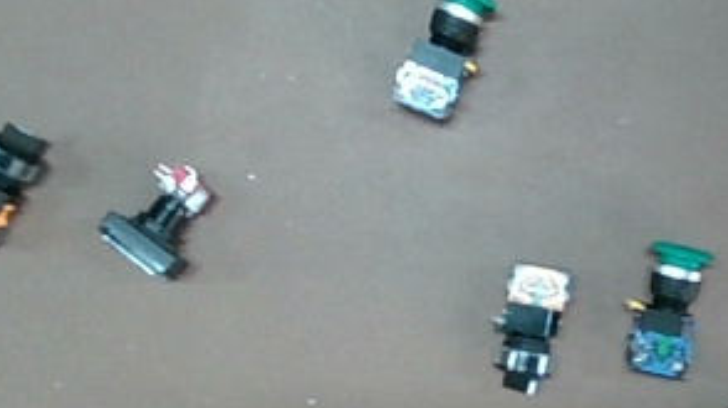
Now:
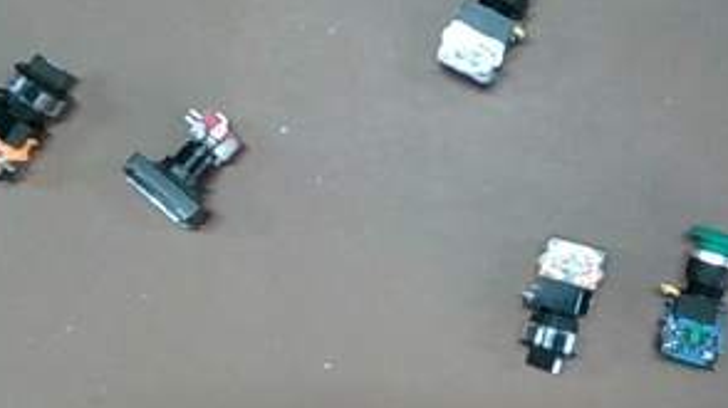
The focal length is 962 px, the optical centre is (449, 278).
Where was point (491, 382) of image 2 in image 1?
[470, 406]
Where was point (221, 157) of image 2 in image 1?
[193, 208]
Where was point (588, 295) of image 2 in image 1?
[556, 316]
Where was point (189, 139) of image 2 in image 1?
[160, 194]
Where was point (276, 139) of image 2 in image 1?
[245, 187]
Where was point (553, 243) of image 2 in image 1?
[519, 269]
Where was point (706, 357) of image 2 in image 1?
[676, 368]
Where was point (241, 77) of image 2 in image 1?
[206, 130]
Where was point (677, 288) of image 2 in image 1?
[642, 303]
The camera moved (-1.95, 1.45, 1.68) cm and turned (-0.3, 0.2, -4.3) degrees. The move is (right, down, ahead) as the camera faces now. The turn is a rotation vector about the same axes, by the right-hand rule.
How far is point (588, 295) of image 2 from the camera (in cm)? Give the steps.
In image 1: (556, 316)
Lens distortion: small
With the camera's turn undone = (556, 316) rotated by (0.3, -0.2, 4.3) degrees = (550, 319)
Shift in x = 550 − 588 = -38 px
Pixels from centre = 550 − 449 = 101 px
Depth = (focal length × move right − pixels from centre × move ahead) ÷ shift = (962 × (-1.95) − 101 × 1.68) ÷ (-38) = (-1875.9 − 169.68) ÷ (-38) = -2045.58 ÷ (-38) = 53.8 cm
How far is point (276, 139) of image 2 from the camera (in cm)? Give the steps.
In image 1: (245, 187)
Lens distortion: small
With the camera's turn undone = (245, 187) rotated by (0.3, -0.2, 4.3) degrees = (249, 167)
Shift in y = 167 − 139 = 28 px
Pixels from centre = 167 − 278 = -111 px
Depth = (focal length × move down − pixels from centre × move ahead) ÷ shift = (962 × 1.45 − (-111) × 1.68) ÷ 28 = (1394.9 − (-186.48)) ÷ 28 = 1581.38 ÷ 28 = 56.5 cm
